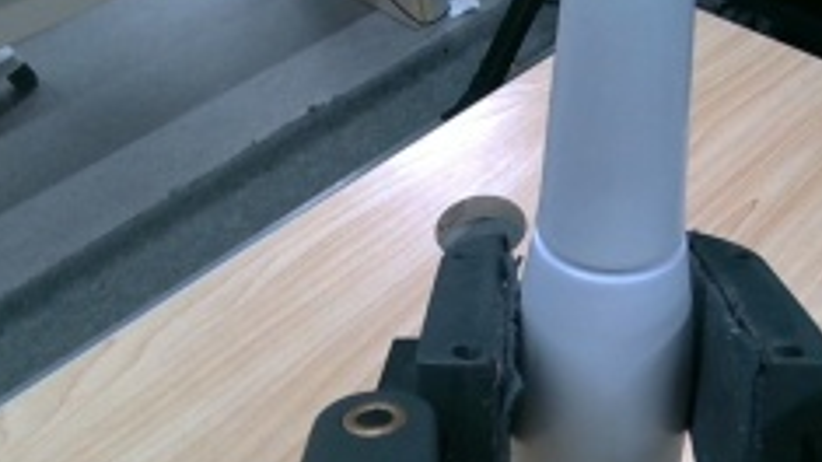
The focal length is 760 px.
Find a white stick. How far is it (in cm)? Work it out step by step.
Pixel: (606, 299)
Opposite edges: (531, 251), (682, 258)
Apparent size = sqrt((682 - 531)^2 + (258 - 251)^2) = 151 px
Actual size: about 1.8 cm
Depth = focal length * actual size / apparent size = 760 * 1.8 / 151 = 9.1 cm
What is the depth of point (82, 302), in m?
1.201
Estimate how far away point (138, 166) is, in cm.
139.3
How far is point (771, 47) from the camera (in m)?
0.496
